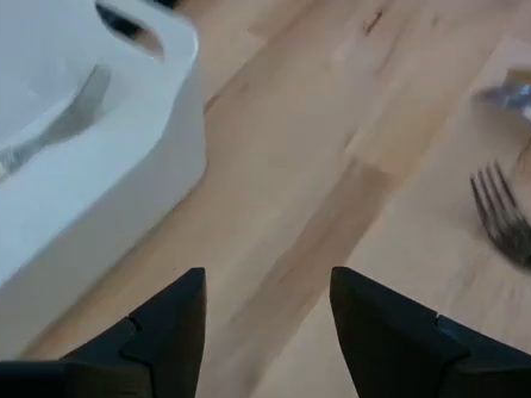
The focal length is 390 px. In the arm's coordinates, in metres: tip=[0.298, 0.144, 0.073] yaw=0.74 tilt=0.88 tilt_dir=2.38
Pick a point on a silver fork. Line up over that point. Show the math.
Silver fork: pixel (513, 236)
Spot straight below the gripper: (270, 347)
Error right in the image ~ 0.124 m
Error up in the image ~ 0.050 m
Image right, in the arm's axes = (cos(yaw), sin(yaw)) = (cos(0.74), sin(0.74)) = (0.738, 0.674)
Image up, in the arm's axes = (-sin(yaw), cos(yaw)) = (-0.674, 0.738)
Move = error right * image right + error up * image up = 0.124 * (0.738, 0.674) + 0.050 * (-0.674, 0.738) = (0.058, 0.120) m
Goal = tip + move = (0.298, 0.144) + (0.058, 0.120) = (0.356, 0.264) m
Length of the move = sqrt(0.058**2 + 0.120**2) = 0.133 m
Lined up before the move (within 0.02 m)? 0.133 >= 0.02, so no
